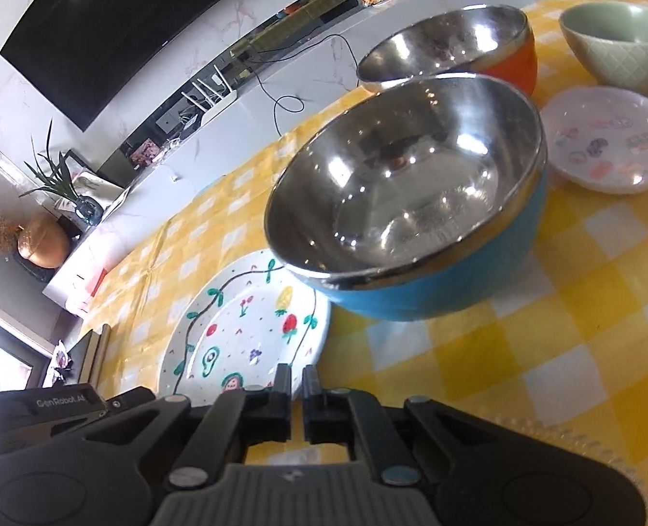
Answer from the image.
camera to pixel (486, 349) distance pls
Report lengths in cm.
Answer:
13.8 centimetres.
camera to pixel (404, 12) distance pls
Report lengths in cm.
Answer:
108.9 centimetres.
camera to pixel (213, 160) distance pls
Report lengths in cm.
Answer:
141.3 centimetres.
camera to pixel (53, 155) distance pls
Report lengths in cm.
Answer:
144.1 centimetres.
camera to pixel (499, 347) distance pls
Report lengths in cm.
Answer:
13.5 centimetres.
